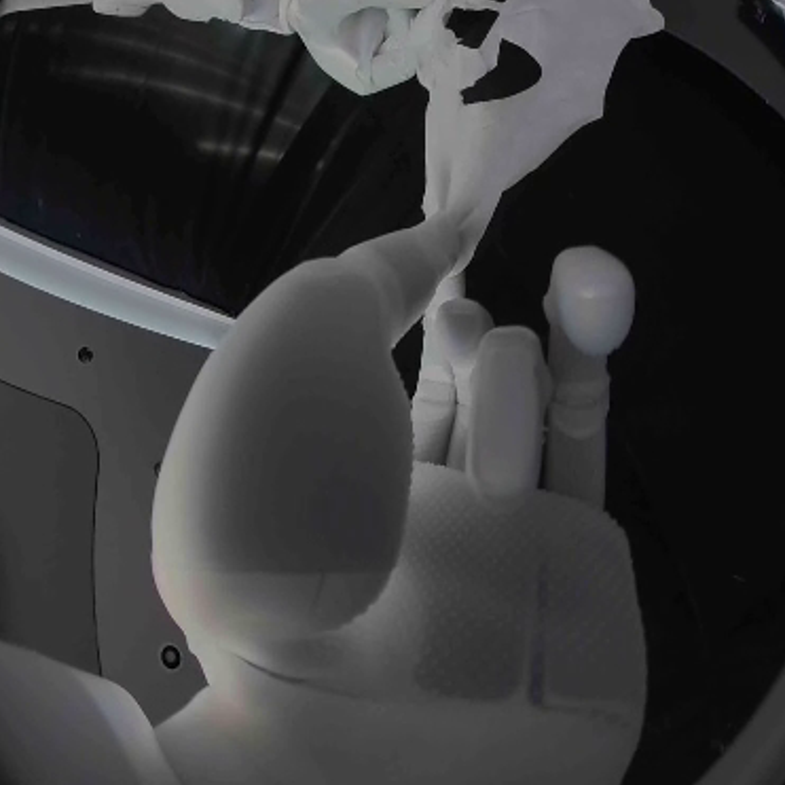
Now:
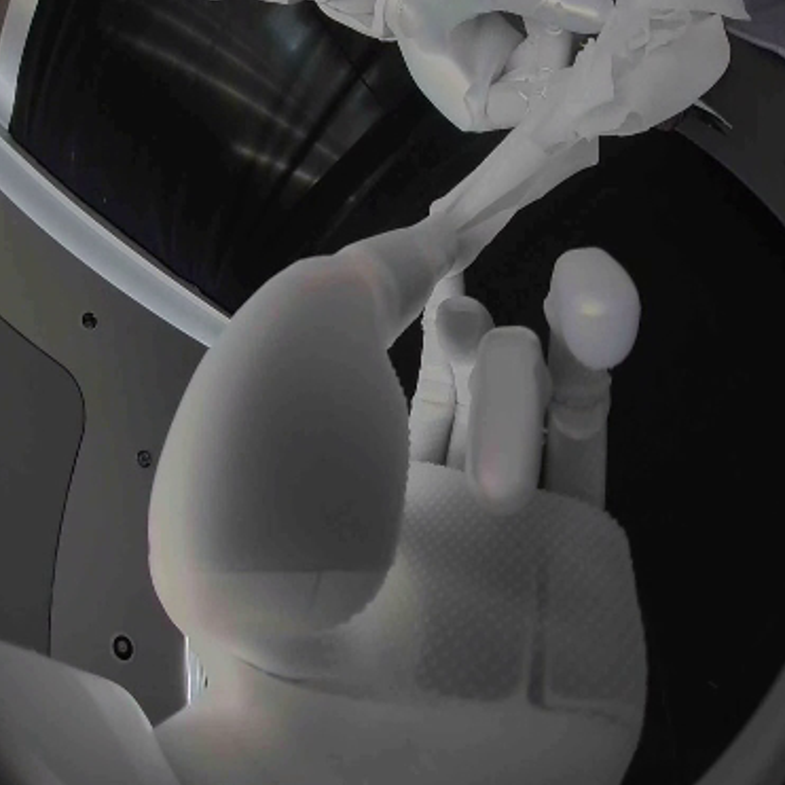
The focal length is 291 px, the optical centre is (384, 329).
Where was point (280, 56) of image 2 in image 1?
[224, 39]
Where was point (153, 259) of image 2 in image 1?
[136, 277]
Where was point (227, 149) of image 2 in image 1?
[189, 148]
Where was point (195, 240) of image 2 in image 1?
[174, 246]
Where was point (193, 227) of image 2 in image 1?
[170, 234]
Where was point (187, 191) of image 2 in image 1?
[157, 201]
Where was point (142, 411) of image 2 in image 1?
[151, 426]
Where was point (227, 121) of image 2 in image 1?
[184, 121]
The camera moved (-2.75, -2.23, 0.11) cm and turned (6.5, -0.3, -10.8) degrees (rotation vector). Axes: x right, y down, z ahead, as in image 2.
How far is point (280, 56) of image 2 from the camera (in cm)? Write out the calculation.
Match in image 1: (224, 39)
Lens distortion: too large to triangulate
Depth by eye: about 82.6 cm
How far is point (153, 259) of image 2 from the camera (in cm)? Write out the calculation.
Match in image 1: (136, 277)
Lens distortion: too large to triangulate
Depth by eye: about 109.1 cm
